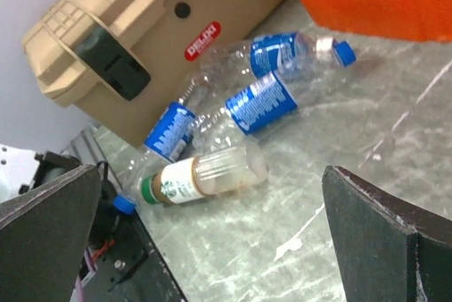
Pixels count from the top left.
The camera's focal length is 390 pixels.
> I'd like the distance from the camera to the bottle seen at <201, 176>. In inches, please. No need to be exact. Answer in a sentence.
The distance from the camera to the bottle seen at <201, 176> is 18 inches.
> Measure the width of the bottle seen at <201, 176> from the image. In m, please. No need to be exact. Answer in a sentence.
Side to side, the width of the bottle seen at <201, 176> is about 0.05 metres.
